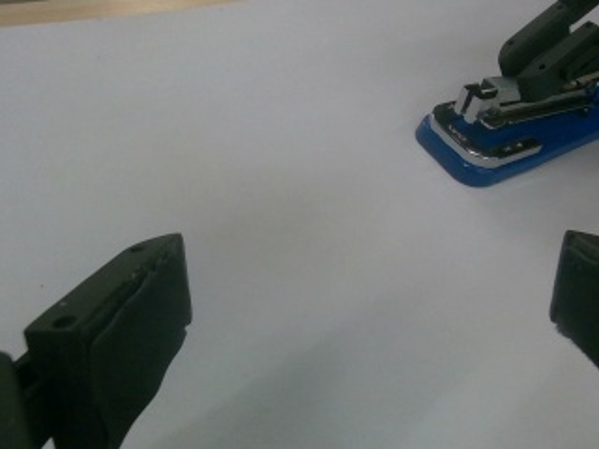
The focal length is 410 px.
The image puts the stapler near (517,131) at a depth of 22.0 cm.
The point at (336,169) is at a depth of 21.8 cm.
Between the point at (339,161) and the point at (334,369), the object deeper in the scene is the point at (339,161).
